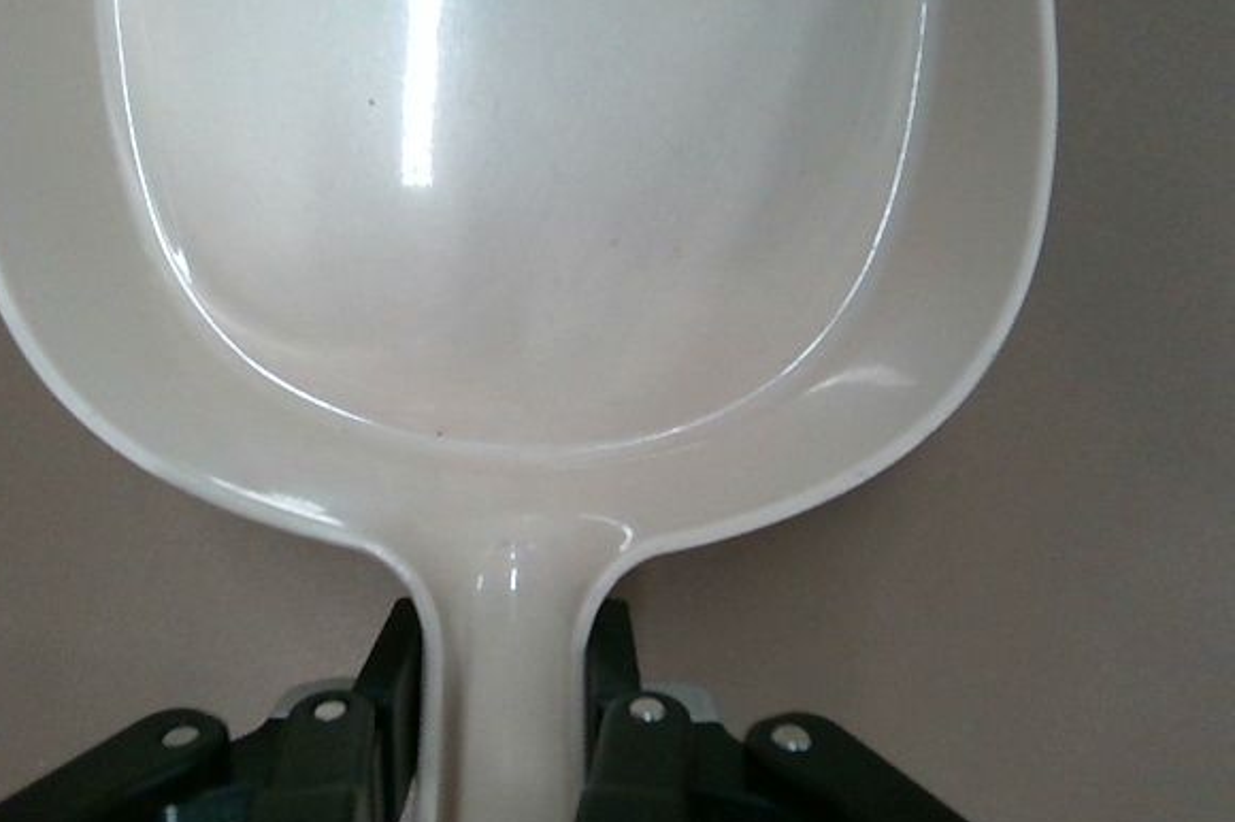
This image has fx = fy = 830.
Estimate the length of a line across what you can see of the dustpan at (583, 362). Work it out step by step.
Real size ≈ 19.1 cm
Endpoints: (20, 346), (982, 374)
Size in pixels = sqrt((982 - 20)^2 + (374 - 346)^2) = 962 px
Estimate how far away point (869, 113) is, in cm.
21.9
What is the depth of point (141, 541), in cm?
22.3
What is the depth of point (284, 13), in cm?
21.6
